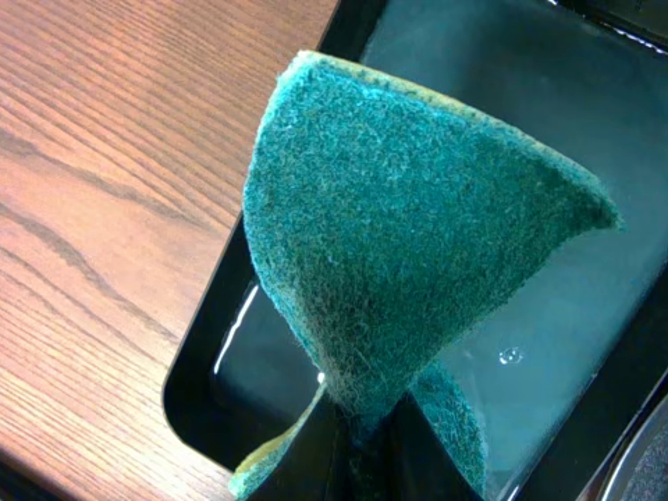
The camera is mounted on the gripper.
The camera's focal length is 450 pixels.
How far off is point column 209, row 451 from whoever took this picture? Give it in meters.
0.221 meters
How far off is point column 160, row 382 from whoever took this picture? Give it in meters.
0.267 meters
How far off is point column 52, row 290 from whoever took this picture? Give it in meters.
0.278 meters
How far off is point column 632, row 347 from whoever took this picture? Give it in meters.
0.193 meters
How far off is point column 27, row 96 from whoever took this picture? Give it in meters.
0.268 meters
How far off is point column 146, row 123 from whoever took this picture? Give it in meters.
0.252 meters
